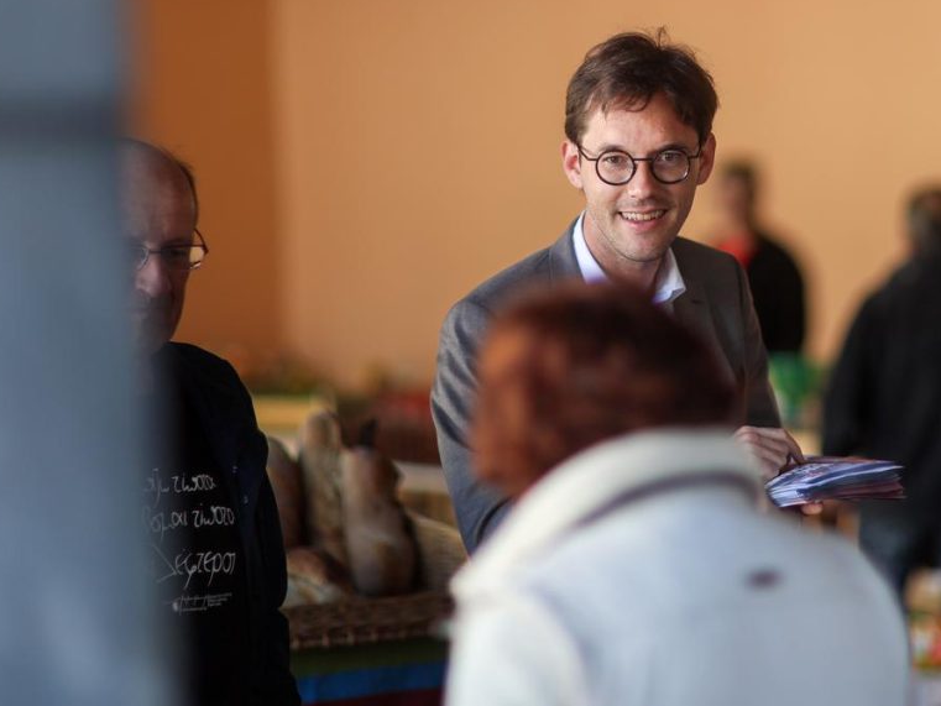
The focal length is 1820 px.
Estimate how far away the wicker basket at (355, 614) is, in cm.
292.4
